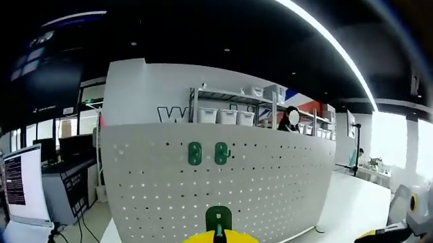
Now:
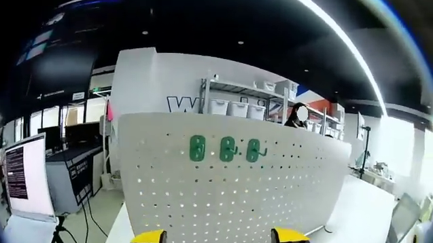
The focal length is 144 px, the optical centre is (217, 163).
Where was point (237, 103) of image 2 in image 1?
[226, 111]
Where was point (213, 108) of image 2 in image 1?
[202, 117]
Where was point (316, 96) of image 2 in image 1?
[305, 98]
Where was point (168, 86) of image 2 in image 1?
[159, 96]
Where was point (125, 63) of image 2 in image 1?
[115, 74]
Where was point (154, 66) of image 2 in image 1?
[144, 76]
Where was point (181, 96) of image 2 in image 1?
[171, 106]
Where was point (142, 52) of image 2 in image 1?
[132, 63]
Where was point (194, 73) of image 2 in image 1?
[183, 82]
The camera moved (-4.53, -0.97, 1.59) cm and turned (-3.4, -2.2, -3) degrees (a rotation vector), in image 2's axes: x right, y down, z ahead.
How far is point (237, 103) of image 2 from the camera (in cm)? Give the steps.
In image 1: (226, 111)
Lens distortion: too large to triangulate
Depth by eye ≈ 214.1 cm
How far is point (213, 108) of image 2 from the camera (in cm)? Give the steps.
In image 1: (202, 117)
Lens distortion: small
Without the rotation = (202, 117) rotated by (3.4, 2.2, 3) degrees = (210, 107)
Shift in x = 210 - 213 = -3 px, too small to triangulate
Depth by eye ≈ 206.2 cm
